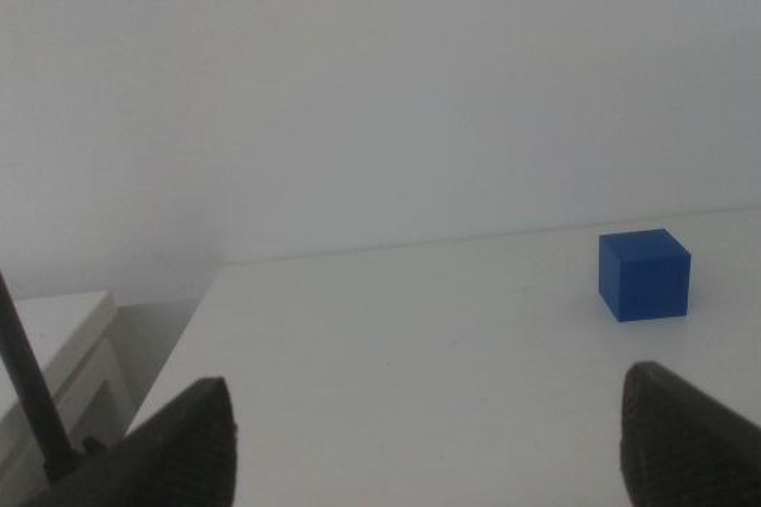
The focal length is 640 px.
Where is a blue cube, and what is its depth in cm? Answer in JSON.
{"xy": [643, 258], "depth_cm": 45.8}
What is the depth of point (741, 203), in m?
0.644
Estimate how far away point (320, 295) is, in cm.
57.9
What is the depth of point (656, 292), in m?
0.468
